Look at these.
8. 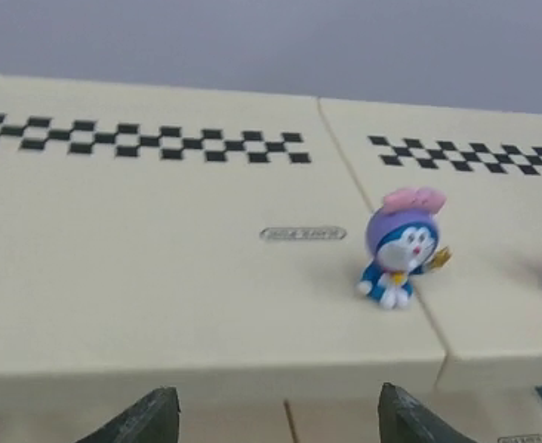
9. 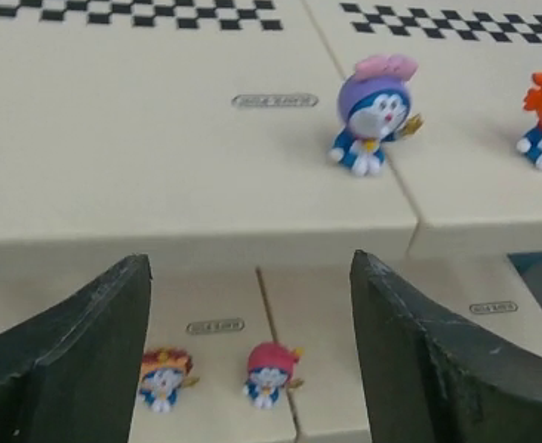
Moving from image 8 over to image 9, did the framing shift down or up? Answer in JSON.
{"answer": "down"}
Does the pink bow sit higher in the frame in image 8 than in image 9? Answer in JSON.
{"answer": "no"}
